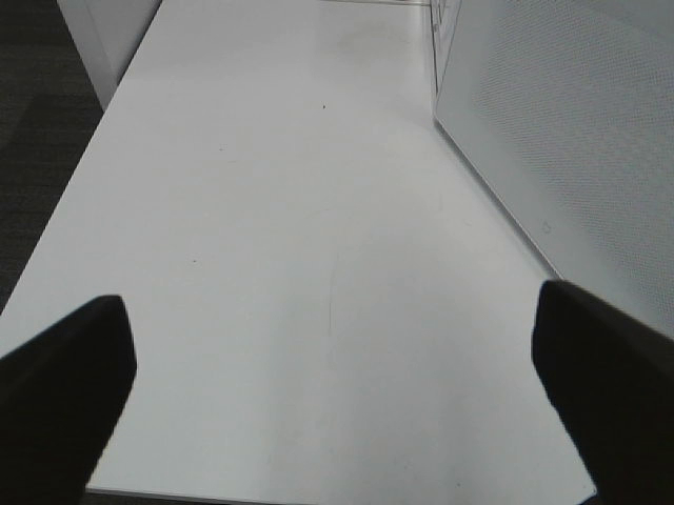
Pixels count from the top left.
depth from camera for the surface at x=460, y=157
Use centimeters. 51.9 centimeters
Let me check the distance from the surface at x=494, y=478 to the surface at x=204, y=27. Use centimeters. 58.6 centimeters
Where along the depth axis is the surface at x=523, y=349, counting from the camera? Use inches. 15.3 inches
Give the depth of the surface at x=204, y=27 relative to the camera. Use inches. 25.9 inches
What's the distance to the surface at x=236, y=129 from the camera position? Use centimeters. 53.8 centimeters
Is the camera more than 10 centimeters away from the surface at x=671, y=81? Yes
